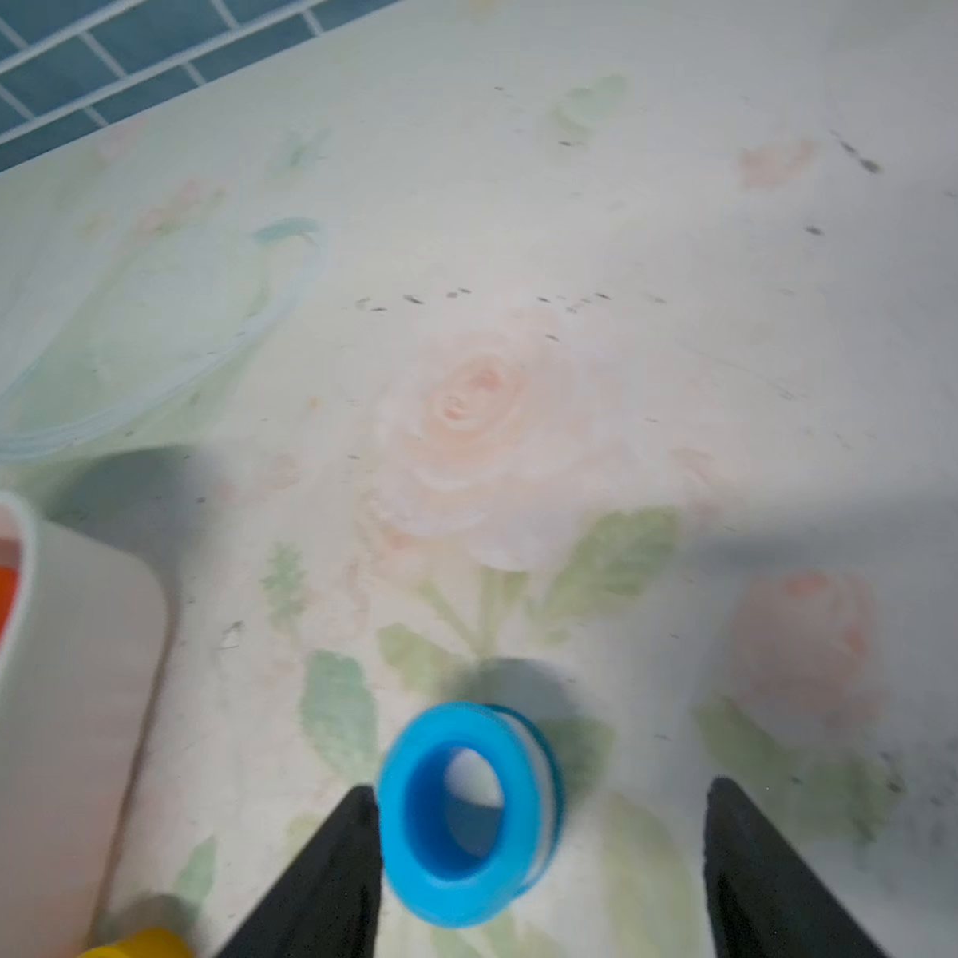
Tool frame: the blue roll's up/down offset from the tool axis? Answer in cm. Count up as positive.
-6.5

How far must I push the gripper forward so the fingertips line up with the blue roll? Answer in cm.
2.3

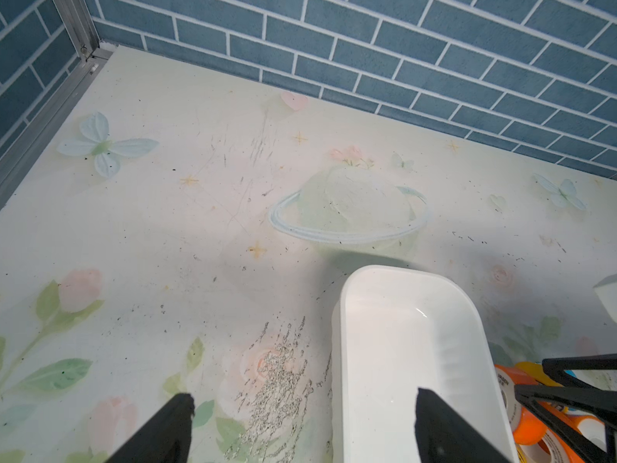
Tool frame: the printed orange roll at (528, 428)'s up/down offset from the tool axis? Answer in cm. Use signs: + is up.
-17.4

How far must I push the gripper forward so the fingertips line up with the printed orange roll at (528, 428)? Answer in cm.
8.8

